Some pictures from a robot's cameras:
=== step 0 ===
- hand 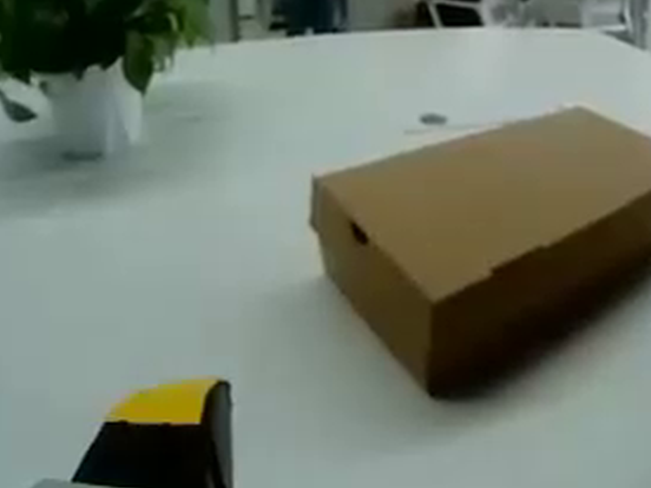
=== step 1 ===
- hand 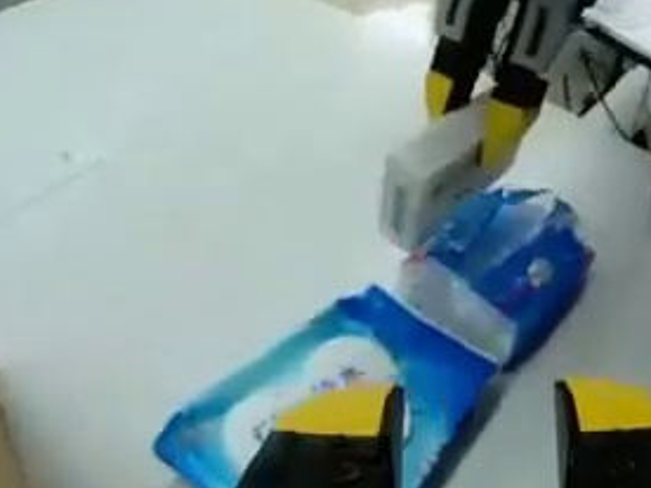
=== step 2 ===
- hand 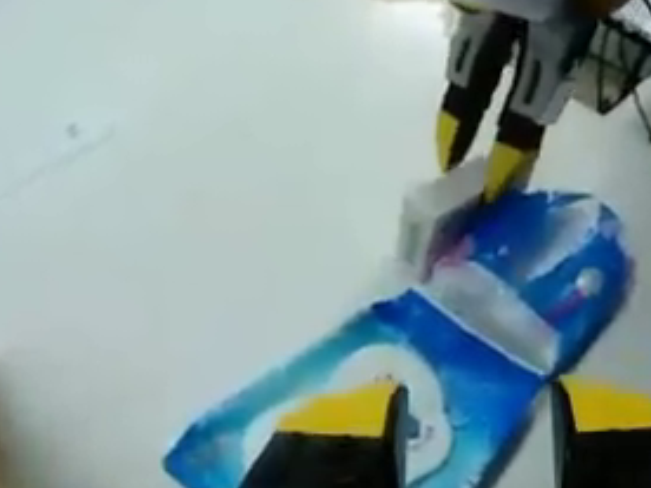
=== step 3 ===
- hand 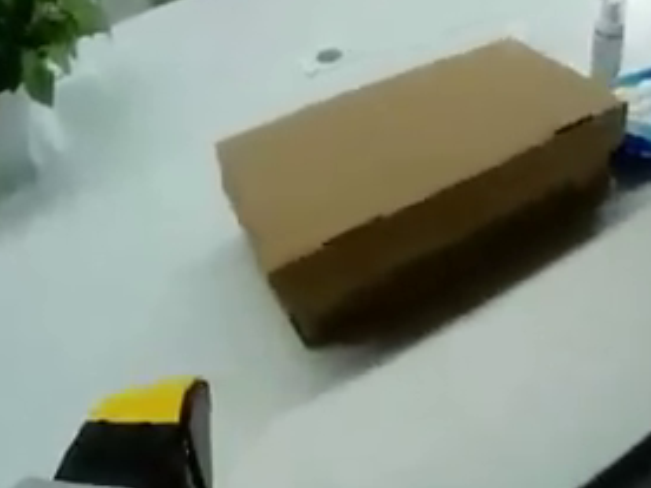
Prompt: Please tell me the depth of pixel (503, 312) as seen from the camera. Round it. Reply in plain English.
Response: Seen from the camera, pixel (503, 312) lies at a depth of 34 centimetres.

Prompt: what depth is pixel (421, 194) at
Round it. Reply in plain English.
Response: The camera's distance to pixel (421, 194) comes out to 31 centimetres.

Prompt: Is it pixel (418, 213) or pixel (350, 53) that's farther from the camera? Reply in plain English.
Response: Of pixel (418, 213) and pixel (350, 53), the more remote from the camera is pixel (350, 53).

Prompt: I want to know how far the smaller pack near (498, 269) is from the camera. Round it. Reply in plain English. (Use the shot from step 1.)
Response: The smaller pack near (498, 269) sits 30 centimetres from the camera.

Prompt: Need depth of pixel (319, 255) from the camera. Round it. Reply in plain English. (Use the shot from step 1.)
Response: The camera is separated from pixel (319, 255) by 38 centimetres.

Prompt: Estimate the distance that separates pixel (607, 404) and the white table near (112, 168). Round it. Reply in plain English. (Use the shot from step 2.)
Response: The 3D distance between pixel (607, 404) and the white table near (112, 168) comes to 41 centimetres.

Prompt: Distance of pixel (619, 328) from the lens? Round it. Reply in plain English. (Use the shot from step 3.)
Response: Pixel (619, 328) has a depth from the camera of 30 centimetres.

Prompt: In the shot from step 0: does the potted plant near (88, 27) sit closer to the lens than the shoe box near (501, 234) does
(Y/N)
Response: N

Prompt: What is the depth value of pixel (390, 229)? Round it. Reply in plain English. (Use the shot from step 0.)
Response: The depth of pixel (390, 229) is 31 centimetres.

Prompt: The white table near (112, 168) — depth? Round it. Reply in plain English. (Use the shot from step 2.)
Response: In camera coordinates, the white table near (112, 168) has a depth of 40 centimetres.

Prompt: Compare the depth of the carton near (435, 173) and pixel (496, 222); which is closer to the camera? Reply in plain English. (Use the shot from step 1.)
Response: In the depth comparison of the carton near (435, 173) and pixel (496, 222), the closer one is the carton near (435, 173).

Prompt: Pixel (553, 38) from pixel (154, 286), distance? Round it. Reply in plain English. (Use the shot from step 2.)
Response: The 3D distance between pixel (553, 38) and pixel (154, 286) comes to 30 centimetres.

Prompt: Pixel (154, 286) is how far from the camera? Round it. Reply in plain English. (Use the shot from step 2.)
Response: Looking through the camera, pixel (154, 286) is about 33 centimetres away.

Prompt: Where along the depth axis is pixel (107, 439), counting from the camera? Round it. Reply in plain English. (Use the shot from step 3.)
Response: Seen from the camera, pixel (107, 439) lies at a depth of 9 centimetres.

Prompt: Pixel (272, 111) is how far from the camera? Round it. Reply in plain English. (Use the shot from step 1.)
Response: Seen from the camera, pixel (272, 111) lies at a depth of 52 centimetres.

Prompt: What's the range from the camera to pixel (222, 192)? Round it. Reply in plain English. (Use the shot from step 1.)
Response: Pixel (222, 192) is at a depth of 43 centimetres.

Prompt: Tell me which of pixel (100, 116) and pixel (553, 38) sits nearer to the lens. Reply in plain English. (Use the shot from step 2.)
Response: For pixel (100, 116) versus pixel (553, 38), closer to the camera is pixel (553, 38).

